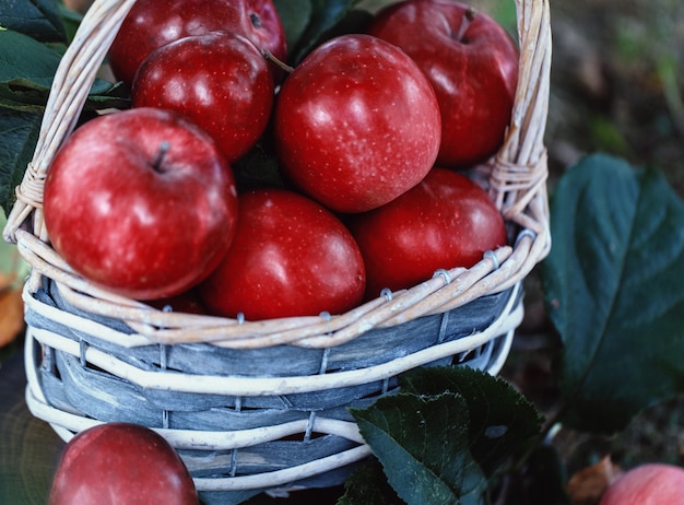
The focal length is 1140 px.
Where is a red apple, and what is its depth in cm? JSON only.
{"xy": [140, 202], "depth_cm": 41.5}
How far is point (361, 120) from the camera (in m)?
0.470
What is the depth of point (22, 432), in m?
0.537
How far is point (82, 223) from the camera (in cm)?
41.9
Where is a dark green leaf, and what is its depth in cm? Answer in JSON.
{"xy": [484, 410], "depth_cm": 48.7}
